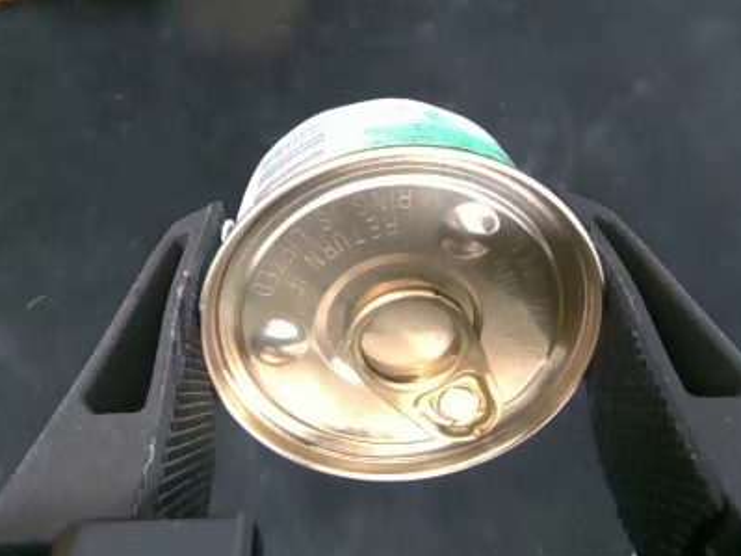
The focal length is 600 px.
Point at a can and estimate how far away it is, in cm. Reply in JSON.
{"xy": [405, 283], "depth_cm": 9.4}
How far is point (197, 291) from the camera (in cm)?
10.0
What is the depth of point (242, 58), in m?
0.18
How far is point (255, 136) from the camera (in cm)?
18.0
